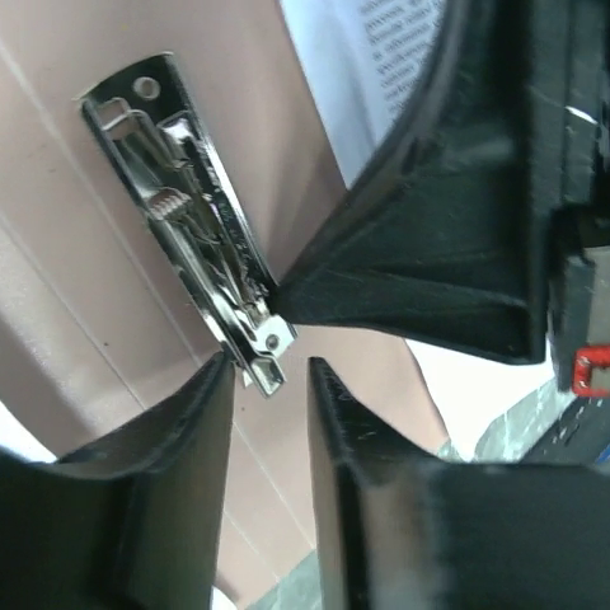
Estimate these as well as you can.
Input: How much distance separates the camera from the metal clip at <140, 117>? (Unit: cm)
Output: 12.8 cm
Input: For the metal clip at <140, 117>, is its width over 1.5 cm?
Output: yes
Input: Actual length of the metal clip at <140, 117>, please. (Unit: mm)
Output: 111 mm
